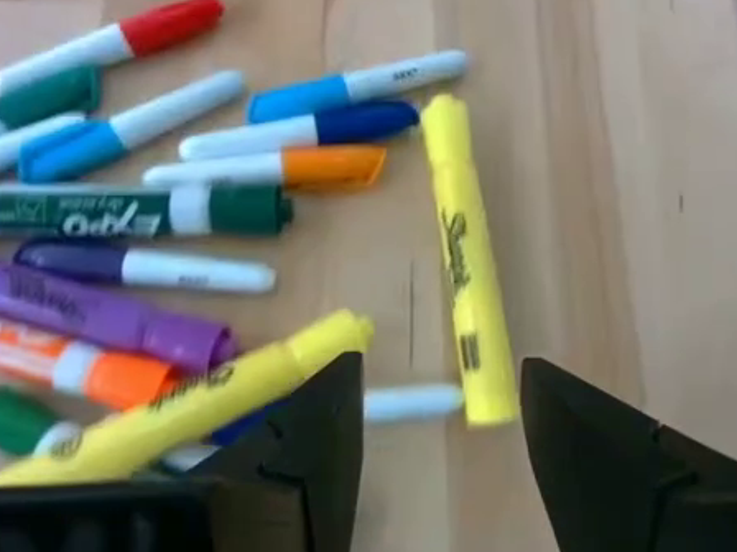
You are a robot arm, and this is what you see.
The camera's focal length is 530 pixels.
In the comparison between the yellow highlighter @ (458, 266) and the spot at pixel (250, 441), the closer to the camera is the spot at pixel (250, 441).
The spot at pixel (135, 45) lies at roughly twenty-one centimetres from the camera.
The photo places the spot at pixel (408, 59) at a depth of twenty-one centimetres.
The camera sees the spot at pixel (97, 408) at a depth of eighteen centimetres.
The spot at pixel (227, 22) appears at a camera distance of twenty-two centimetres.
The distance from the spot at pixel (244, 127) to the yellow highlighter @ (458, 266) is ten centimetres.
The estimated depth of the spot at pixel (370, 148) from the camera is twenty centimetres.
